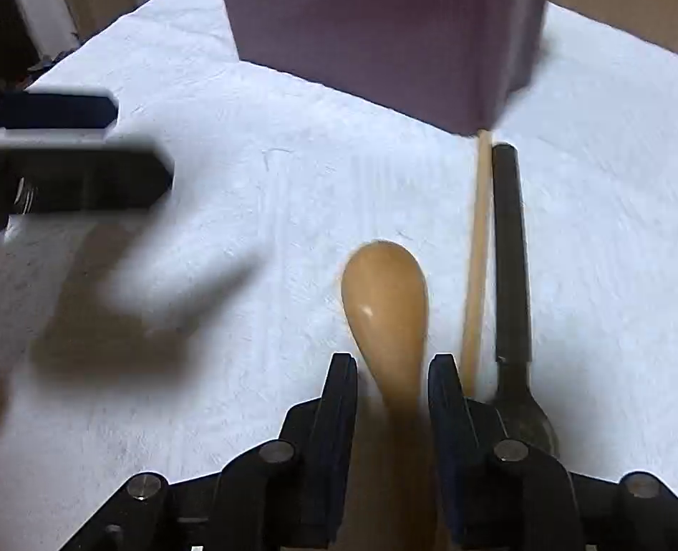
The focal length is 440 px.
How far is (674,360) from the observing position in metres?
0.123

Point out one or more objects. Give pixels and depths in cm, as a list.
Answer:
- wooden spoon [384,309]: 14.6 cm
- wooden chopstick [477,267]: 15.7 cm
- black-handled utensil [510,254]: 15.7 cm

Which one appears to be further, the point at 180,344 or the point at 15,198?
the point at 180,344

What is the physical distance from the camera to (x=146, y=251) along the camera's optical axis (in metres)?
0.183

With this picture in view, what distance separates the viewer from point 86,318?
168 mm

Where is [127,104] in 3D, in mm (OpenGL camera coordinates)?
(-144, 109, -253)

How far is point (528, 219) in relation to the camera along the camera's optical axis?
6.49 inches

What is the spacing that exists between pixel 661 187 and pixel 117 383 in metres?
0.251

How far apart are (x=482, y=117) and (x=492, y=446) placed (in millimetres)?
157

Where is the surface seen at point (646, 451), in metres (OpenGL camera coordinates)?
(0.098, -0.060, -0.110)

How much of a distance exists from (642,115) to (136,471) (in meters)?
0.292

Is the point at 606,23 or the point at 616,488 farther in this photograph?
the point at 606,23

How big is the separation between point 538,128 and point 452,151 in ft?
0.160

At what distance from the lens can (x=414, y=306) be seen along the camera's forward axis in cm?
14.8

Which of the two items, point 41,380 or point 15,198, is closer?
point 15,198

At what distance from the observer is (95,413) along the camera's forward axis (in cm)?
14.5

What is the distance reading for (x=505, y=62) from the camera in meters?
0.170

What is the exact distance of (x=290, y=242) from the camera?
0.175 meters
